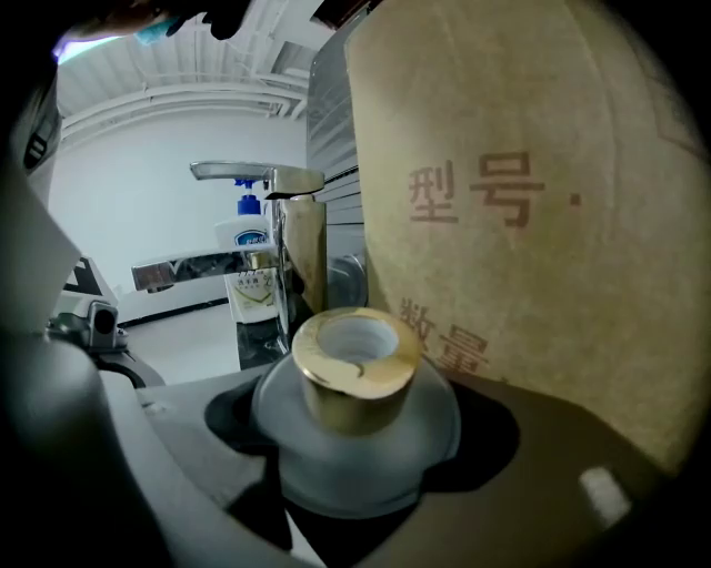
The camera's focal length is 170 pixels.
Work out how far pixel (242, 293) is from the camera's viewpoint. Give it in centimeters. Looks like 20 cm.
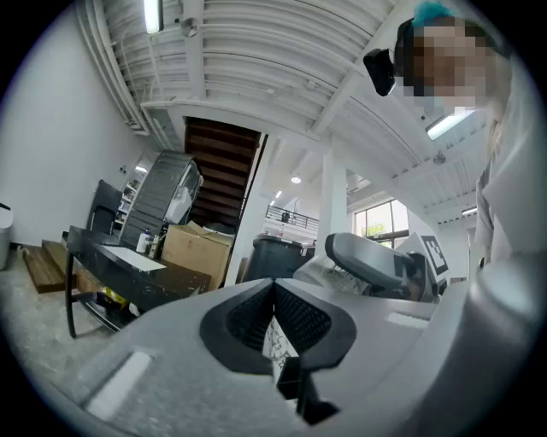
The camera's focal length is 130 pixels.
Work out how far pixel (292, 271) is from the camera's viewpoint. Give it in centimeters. Looks like 138 cm.
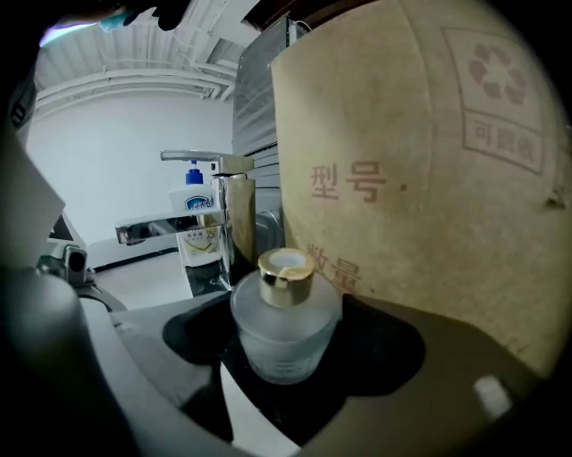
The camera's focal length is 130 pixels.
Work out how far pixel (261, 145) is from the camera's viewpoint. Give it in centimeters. Looks like 56 cm.
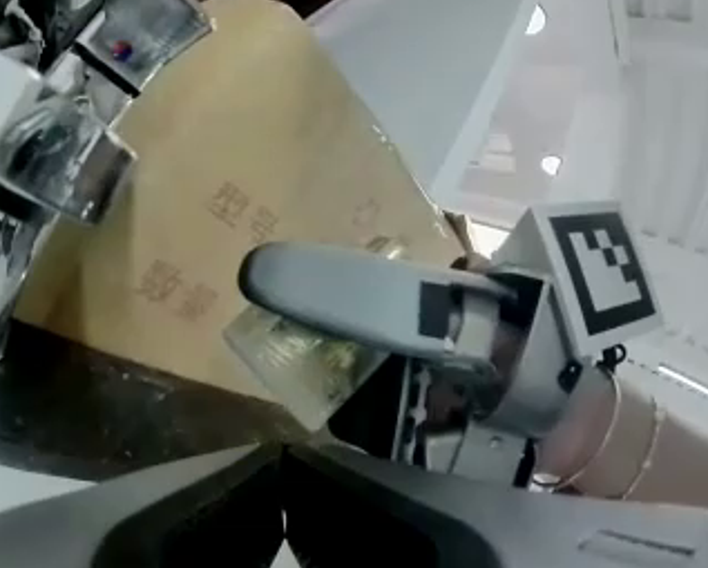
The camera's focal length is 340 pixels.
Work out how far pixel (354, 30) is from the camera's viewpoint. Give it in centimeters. Looks like 140 cm.
